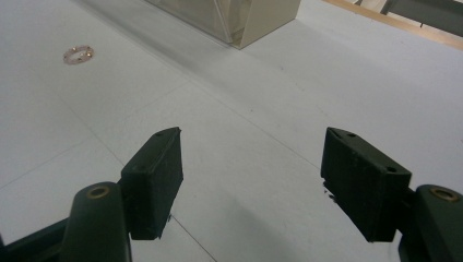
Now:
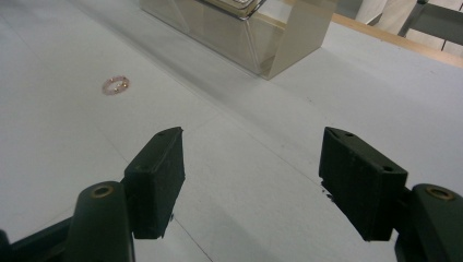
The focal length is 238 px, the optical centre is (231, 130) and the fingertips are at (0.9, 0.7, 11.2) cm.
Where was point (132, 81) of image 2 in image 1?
[97, 51]
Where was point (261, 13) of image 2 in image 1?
out of view
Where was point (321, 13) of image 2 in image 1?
out of view
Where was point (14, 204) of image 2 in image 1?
out of view
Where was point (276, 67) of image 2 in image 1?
[248, 36]
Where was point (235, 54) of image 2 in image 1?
[205, 24]
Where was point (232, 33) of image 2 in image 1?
[203, 4]
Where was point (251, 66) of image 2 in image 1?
[222, 35]
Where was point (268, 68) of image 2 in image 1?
[239, 37]
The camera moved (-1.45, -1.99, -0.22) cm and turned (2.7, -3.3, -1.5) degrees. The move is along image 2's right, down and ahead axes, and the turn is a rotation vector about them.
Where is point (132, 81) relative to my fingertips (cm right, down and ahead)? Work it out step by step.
Same point in image 1: (97, 51)
Lens distortion: small
With the camera's turn undone = (97, 51) rotated by (-2.7, 3.3, 1.5) degrees = (118, 62)
Shift in y = 62 - 81 = -19 px
Pixels from centre = 62 - 130 = -68 px
Depth = (focal length * move down - pixels from centre * move ahead) / shift = (238 * (-1.99) - (-68) * (-0.22)) / (-19) = (-473.62 - 14.96) / (-19) = -488.58 / (-19) = 25.7 cm
Right of the camera = (x - centre x) * depth / focal length = (132 - 231) * 25.7 / 238 = -10.7 cm
Down from the camera = (y - centre y) * depth / focal length = (81 - 130) * 25.7 / 238 = -5.3 cm
Offset = (right, down, depth) - fingertips = (-10.7, -5.3, 25.7) - (0.9, 0.7, 11.2) = (-11.6, -6.0, 14.5) cm
Would closing now pinch that exact spot? no
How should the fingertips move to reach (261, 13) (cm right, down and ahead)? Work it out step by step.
Same point in image 1: out of view, so can't triangulate
Depth by eye ≈ 21.9 cm
Right of the camera = (x - centre x) * depth / focal length = (261 - 231) * 21.9 / 238 = 2.8 cm
Down from the camera = (y - centre y) * depth / focal length = (13 - 130) * 21.9 / 238 = -10.8 cm
Offset = (right, down, depth) - fingertips = (2.8, -10.8, 21.9) - (0.9, 0.7, 11.2) = (1.9, -11.5, 10.7) cm
Would closing now pinch that exact spot? no
